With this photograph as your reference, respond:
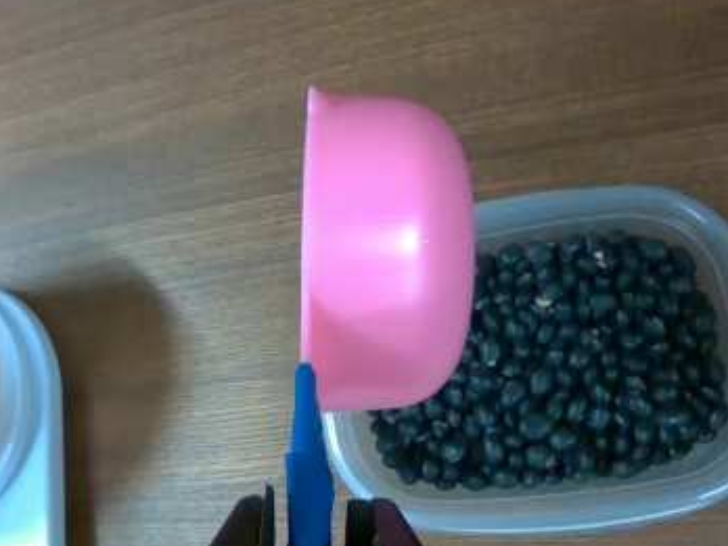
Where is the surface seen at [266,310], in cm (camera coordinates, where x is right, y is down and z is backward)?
(-5.3, 2.0, -36.2)

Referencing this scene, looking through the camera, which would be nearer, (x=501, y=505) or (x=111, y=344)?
(x=501, y=505)

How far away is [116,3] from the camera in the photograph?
1.428 ft

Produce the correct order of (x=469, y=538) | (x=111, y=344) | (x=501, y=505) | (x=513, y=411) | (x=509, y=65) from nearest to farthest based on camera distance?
(x=501, y=505)
(x=513, y=411)
(x=469, y=538)
(x=509, y=65)
(x=111, y=344)

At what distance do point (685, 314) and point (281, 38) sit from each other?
0.869 ft

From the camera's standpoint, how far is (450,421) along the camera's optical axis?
279 mm

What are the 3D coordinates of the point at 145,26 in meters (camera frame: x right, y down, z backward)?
(-0.140, -0.157, -0.425)

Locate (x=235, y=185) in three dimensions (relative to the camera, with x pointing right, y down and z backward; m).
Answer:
(-0.074, -0.050, -0.384)

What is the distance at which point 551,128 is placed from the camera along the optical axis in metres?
0.34

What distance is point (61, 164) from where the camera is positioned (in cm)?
42.0

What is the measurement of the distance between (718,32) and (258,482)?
315 mm

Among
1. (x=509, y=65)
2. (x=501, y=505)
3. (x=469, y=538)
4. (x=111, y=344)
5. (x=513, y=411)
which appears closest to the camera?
(x=501, y=505)

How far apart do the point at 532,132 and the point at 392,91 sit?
0.258 ft

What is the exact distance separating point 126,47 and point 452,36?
8.18 inches

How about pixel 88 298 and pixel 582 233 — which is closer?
pixel 582 233

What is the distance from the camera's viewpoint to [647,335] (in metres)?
0.27

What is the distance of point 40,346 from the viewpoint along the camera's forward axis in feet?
1.22

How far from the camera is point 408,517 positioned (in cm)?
24.8

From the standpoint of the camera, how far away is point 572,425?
266mm

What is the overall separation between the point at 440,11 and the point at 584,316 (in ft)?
0.63

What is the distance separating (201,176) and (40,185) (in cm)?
11.5

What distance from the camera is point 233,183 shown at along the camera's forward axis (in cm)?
38.5

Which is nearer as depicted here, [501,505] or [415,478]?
[501,505]
